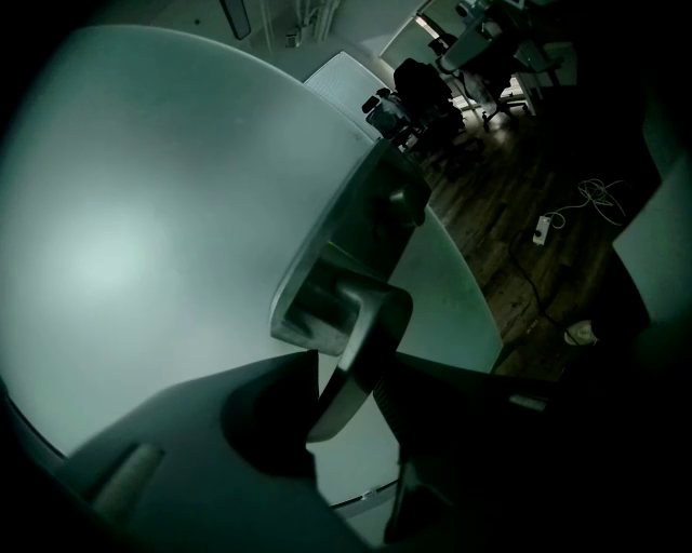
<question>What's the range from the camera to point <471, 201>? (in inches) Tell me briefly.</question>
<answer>I'd estimate 44.0 inches.</answer>
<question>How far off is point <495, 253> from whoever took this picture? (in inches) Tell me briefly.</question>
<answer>That's 32.6 inches.</answer>
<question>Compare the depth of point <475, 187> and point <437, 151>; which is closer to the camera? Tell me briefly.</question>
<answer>Point <475, 187>, by the look of it.</answer>
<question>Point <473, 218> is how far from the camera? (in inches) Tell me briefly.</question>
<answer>Close to 41.8 inches.</answer>
